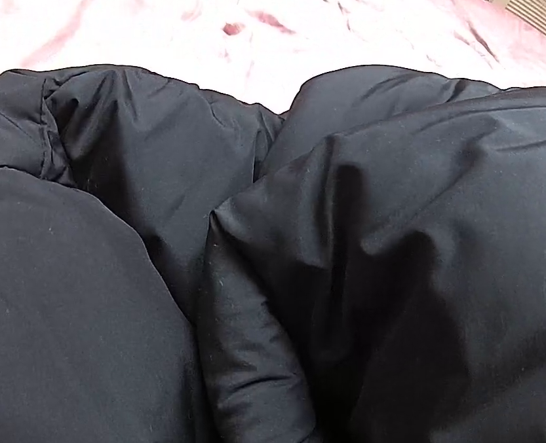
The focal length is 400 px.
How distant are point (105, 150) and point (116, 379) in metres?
0.07

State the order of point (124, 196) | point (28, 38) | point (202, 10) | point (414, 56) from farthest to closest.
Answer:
point (414, 56)
point (202, 10)
point (28, 38)
point (124, 196)

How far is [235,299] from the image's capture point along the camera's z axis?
8.8 cm

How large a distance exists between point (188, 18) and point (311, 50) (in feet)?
0.37

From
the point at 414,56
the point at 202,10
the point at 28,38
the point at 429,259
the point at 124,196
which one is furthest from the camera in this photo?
the point at 414,56

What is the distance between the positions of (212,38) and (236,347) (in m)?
0.30

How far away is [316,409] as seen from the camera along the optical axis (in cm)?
8.3

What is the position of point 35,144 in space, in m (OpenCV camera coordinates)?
(-0.072, -0.028, 0.109)

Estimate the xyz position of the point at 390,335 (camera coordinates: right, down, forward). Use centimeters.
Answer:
(2.1, 2.0, 6.8)

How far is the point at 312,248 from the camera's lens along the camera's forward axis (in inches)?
3.08

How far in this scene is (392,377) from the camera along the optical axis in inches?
2.61

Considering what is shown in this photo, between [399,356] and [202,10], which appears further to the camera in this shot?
[202,10]

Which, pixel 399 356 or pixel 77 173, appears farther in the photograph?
pixel 77 173

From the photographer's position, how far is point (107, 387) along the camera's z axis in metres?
0.08

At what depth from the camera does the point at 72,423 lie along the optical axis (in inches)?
2.60

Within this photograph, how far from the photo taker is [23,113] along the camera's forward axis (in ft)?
0.37

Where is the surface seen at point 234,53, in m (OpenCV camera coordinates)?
(-0.030, -0.137, 0.306)

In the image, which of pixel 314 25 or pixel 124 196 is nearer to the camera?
pixel 124 196

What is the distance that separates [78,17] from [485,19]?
0.77 metres

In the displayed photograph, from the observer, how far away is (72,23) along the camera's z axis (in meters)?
0.28

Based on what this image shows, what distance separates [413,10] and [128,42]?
476 mm

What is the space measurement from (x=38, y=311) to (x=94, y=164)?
0.179 feet

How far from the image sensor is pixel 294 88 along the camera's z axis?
0.977 ft
